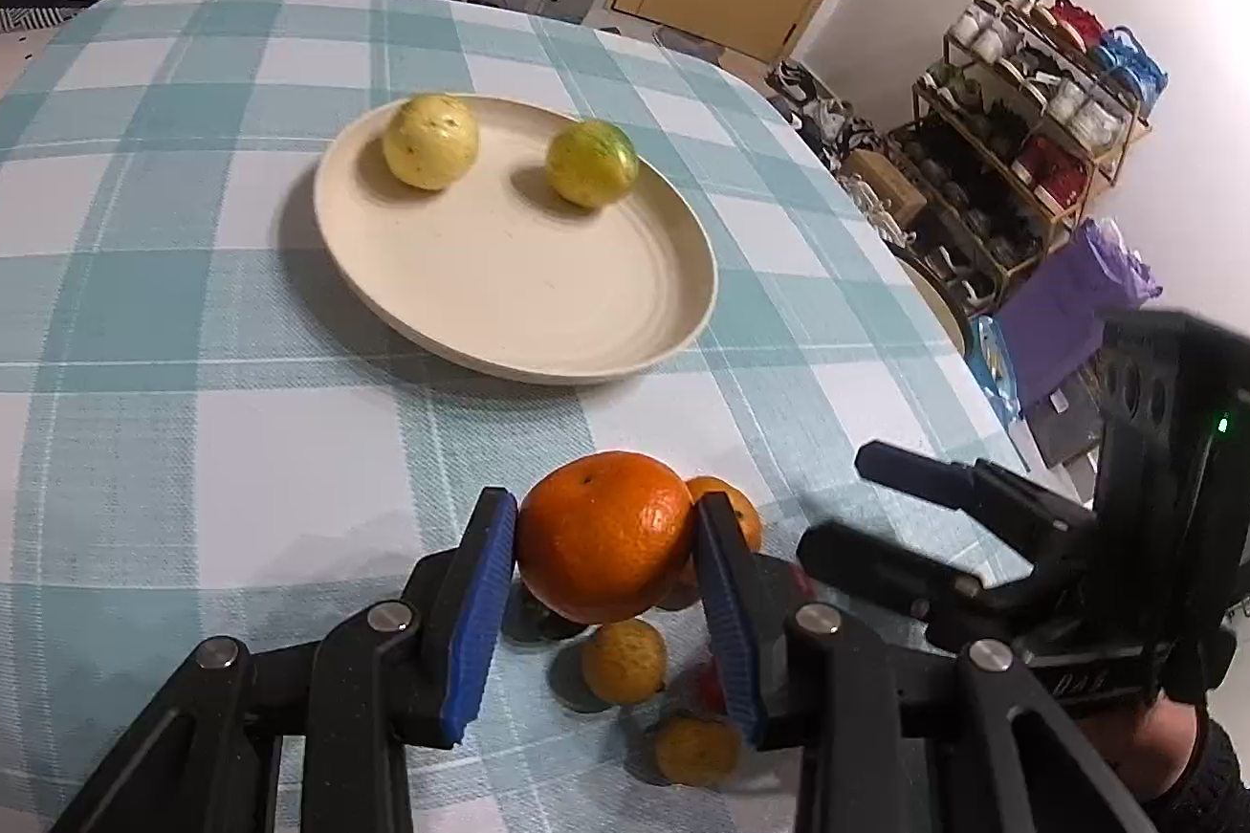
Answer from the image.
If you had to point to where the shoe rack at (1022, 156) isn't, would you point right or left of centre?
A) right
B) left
B
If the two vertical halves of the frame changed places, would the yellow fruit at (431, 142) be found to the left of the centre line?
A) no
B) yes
A
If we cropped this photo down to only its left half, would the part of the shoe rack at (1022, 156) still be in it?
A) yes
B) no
B
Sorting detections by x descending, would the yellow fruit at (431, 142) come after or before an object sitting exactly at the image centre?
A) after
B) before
A
